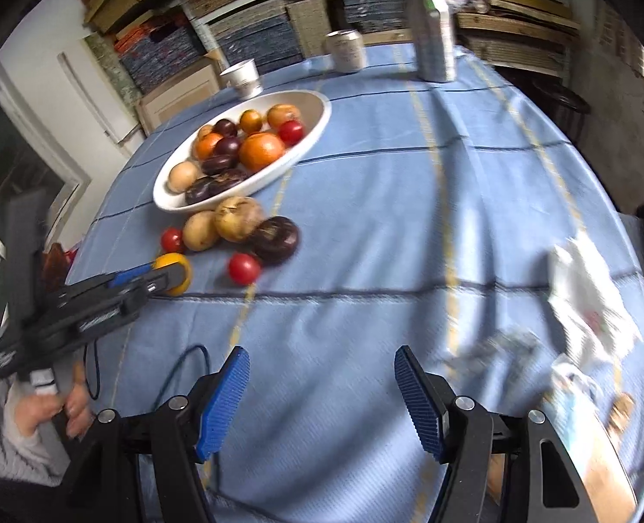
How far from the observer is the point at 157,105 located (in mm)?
1137

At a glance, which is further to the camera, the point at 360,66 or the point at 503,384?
the point at 360,66

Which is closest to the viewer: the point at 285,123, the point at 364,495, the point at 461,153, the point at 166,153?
the point at 364,495

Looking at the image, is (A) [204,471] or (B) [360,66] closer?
(A) [204,471]

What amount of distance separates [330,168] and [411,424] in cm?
23.9

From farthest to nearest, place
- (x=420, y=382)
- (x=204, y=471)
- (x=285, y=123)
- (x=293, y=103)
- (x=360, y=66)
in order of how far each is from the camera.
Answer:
(x=360, y=66)
(x=293, y=103)
(x=285, y=123)
(x=204, y=471)
(x=420, y=382)

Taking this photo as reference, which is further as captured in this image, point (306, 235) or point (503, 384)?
point (306, 235)

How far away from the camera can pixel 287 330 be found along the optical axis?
18.4 cm

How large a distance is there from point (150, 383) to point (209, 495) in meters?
0.118

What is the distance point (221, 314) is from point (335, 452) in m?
0.140

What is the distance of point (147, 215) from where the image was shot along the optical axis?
1.134 ft

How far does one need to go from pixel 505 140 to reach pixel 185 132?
61.3 centimetres

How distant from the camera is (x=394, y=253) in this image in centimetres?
19.2

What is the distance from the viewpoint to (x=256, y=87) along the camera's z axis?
47.9 centimetres

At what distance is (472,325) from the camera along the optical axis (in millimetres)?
143

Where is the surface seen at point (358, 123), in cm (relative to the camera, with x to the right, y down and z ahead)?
(4.6, -17.5, 30.2)

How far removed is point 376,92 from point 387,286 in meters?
0.329

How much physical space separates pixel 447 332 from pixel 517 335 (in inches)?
1.93

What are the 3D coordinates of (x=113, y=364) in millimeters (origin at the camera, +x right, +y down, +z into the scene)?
(-240, 111, 217)

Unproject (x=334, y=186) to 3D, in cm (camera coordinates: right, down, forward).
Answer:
(1.2, -7.2, 24.9)

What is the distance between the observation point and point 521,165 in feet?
0.662

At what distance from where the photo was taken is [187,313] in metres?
0.220

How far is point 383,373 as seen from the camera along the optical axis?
14.9cm
